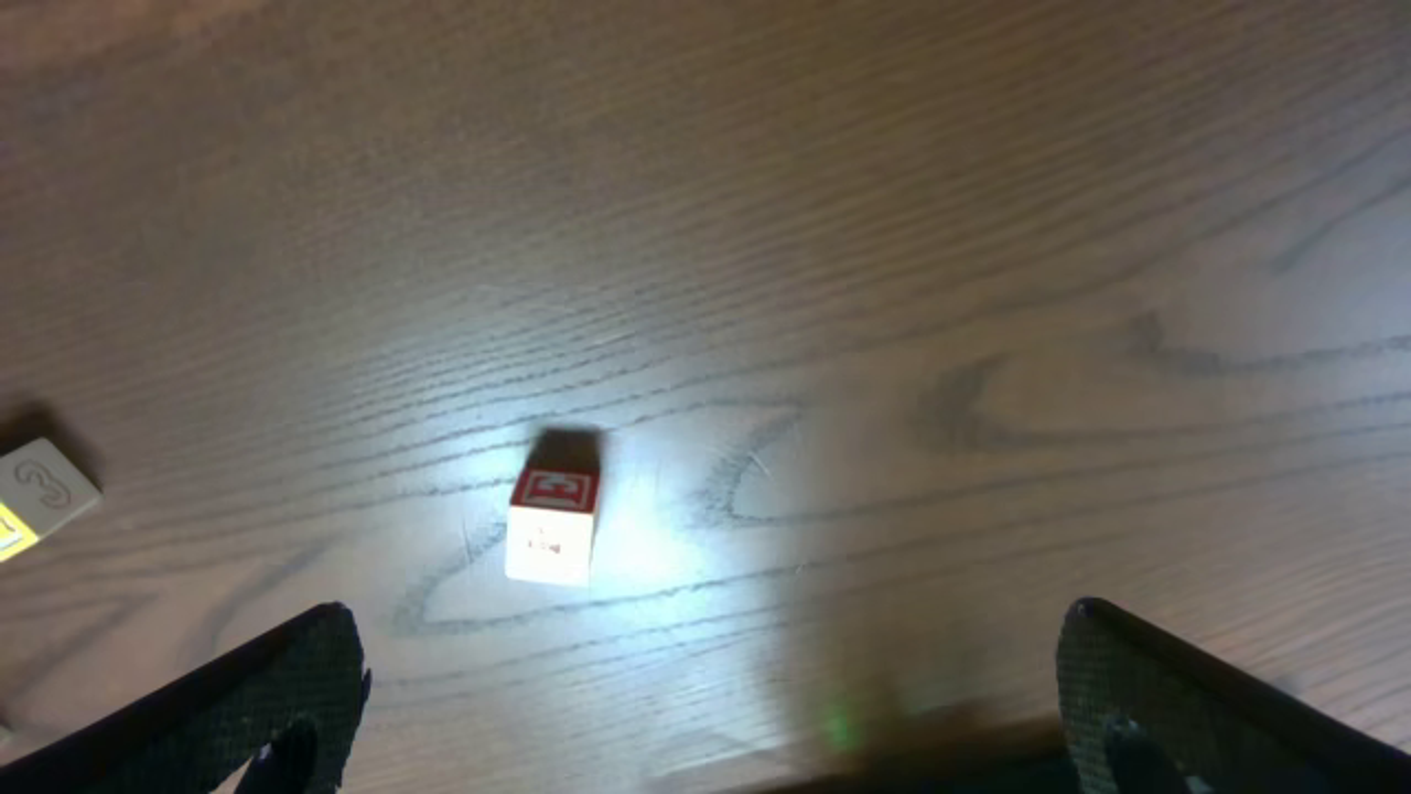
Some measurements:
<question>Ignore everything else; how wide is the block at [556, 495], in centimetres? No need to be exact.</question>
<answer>3 cm</answer>
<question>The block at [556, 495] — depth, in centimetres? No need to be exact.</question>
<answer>26 cm</answer>
